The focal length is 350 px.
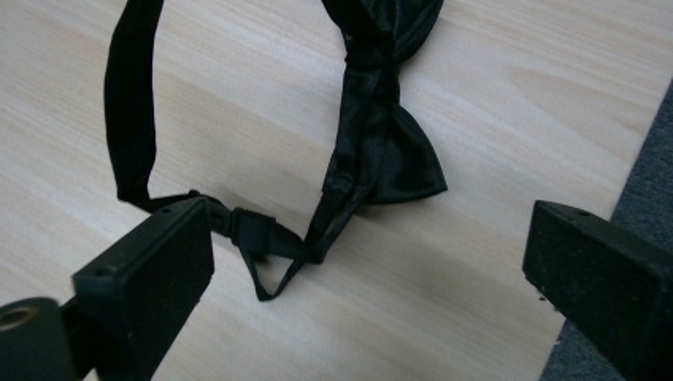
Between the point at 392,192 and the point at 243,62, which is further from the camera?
the point at 243,62

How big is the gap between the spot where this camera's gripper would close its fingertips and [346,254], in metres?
0.04

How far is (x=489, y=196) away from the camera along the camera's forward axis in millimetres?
143

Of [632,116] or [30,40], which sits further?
[30,40]

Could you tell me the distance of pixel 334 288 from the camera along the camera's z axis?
0.477 ft

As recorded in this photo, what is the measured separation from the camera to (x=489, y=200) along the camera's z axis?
0.470 feet

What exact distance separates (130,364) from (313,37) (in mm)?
146

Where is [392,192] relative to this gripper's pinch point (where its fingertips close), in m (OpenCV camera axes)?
(0.013, -0.006, 0.021)

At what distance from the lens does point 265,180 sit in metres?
0.15

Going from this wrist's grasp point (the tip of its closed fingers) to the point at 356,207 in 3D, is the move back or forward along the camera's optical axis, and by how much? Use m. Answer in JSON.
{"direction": "forward", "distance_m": 0.020}

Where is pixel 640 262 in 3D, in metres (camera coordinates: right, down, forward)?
(0.054, 0.013, 0.061)

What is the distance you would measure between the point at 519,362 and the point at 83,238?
0.20 m

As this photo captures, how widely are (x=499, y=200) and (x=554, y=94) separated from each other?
2.04 inches

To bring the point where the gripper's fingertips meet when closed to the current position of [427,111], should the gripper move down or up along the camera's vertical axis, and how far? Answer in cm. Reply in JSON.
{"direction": "up", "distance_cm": 4.1}

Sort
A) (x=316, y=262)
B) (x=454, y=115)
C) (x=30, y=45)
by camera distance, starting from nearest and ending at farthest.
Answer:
(x=316, y=262) → (x=454, y=115) → (x=30, y=45)

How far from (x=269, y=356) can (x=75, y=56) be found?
0.18 m

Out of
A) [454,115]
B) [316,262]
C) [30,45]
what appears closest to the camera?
[316,262]

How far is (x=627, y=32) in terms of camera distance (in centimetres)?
14.5

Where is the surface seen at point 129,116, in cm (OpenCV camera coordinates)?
(-6.7, -2.4, 11.1)

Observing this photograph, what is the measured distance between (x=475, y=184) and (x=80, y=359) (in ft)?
0.45

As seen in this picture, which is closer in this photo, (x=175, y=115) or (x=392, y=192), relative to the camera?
(x=392, y=192)

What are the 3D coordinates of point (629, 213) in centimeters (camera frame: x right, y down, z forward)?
(60.9, 4.9, 71.1)

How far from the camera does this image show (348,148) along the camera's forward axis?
0.14m

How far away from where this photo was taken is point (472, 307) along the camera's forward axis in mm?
138

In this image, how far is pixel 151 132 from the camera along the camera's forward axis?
0.393 feet

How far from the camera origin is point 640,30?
0.474 feet
